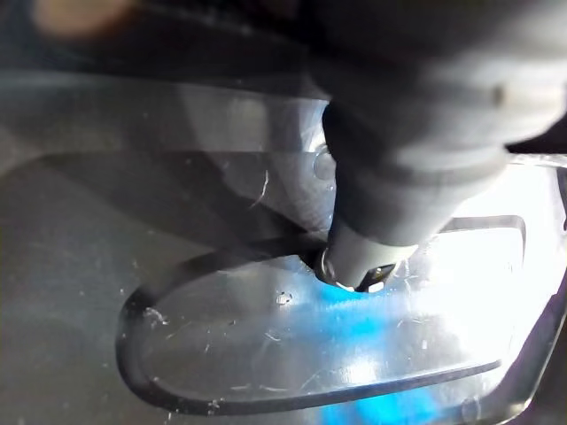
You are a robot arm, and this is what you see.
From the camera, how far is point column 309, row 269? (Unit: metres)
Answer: Point column 309, row 269 sits about 0.136 metres away.
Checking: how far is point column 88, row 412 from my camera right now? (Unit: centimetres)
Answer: Point column 88, row 412 sits about 13.4 centimetres away.
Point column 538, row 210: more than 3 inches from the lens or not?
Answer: yes
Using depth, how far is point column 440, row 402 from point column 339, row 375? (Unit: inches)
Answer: Looks like 3.4 inches.
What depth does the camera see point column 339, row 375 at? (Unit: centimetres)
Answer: 15.7 centimetres from the camera.
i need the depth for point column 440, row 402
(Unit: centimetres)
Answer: The depth is 18.5 centimetres.
